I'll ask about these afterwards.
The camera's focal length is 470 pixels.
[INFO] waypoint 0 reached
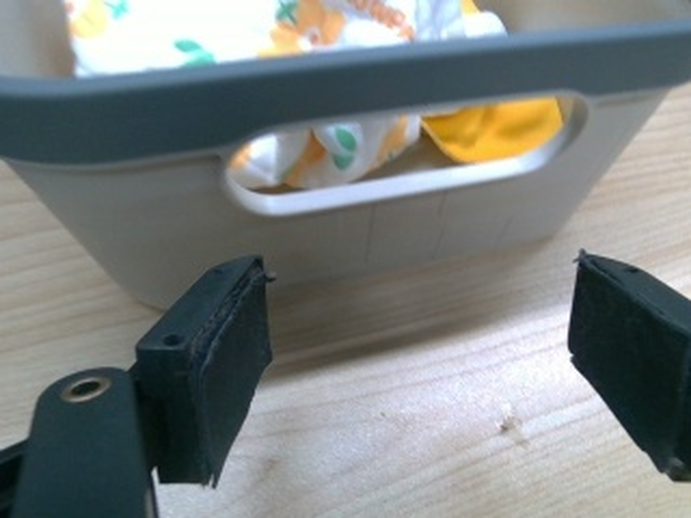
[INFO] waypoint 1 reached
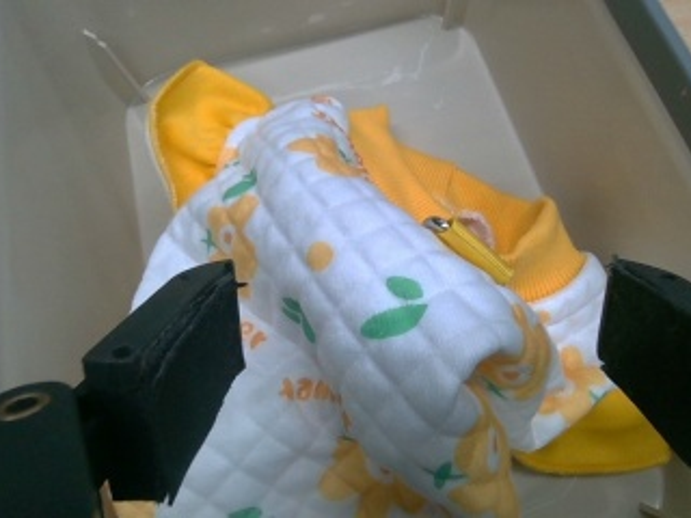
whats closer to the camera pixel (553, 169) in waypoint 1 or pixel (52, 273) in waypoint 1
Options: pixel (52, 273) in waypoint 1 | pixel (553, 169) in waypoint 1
pixel (52, 273) in waypoint 1
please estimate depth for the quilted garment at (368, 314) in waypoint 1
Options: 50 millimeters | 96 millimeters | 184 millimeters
96 millimeters
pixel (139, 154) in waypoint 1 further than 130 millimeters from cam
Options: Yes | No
Yes
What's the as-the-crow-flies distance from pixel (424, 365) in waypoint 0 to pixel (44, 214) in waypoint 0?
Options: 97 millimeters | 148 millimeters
148 millimeters
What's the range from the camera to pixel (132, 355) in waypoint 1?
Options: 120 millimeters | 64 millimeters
64 millimeters
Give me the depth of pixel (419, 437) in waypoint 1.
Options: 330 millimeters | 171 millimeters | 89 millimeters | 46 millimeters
89 millimeters
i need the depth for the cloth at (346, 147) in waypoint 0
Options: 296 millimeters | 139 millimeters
139 millimeters
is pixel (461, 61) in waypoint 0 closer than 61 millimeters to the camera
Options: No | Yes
No
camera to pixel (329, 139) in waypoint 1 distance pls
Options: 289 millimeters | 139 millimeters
139 millimeters
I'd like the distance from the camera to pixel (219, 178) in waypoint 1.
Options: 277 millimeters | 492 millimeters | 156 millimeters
156 millimeters
